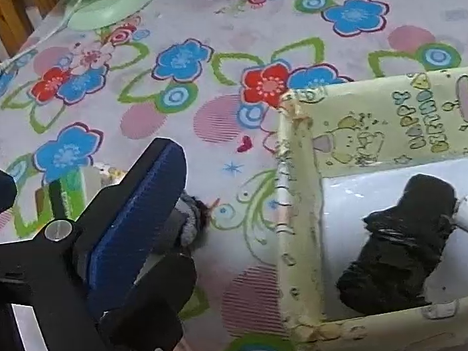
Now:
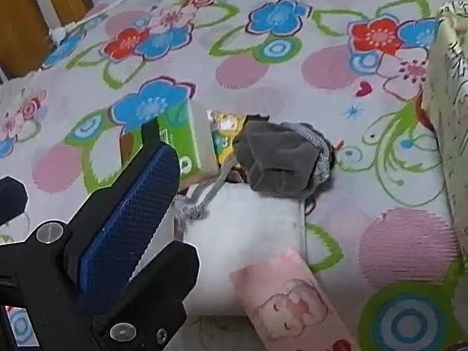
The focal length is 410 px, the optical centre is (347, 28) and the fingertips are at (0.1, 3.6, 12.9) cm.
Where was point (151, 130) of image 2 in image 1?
[56, 190]
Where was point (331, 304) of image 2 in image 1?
[190, 349]
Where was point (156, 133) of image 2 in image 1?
[59, 193]
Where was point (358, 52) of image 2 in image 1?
[246, 104]
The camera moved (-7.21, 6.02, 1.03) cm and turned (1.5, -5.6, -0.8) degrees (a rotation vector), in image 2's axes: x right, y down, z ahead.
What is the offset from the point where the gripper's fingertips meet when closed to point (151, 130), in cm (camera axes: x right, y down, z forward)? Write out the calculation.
Same point in image 1: (56, 190)
Lens distortion: too large to triangulate
Depth: about 24.8 cm
Right of the camera: about -13.2 cm
Down from the camera: about 6.9 cm
Offset = (right, down, depth) - fingertips = (-13.2, 6.9, 24.8) - (0.1, 3.6, 12.9) = (-13.3, 3.3, 11.9) cm
Between the fingers? no
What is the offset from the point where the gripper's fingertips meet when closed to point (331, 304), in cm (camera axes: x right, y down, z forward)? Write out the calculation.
Same point in image 1: (190, 349)
Lens distortion: too large to triangulate
Depth: about 16.9 cm
Right of the camera: about -0.8 cm
Down from the camera: about 13.6 cm
Offset = (right, down, depth) - fingertips = (-0.8, 13.6, 16.9) - (0.1, 3.6, 12.9) = (-0.9, 10.0, 4.0) cm
Between the fingers? no
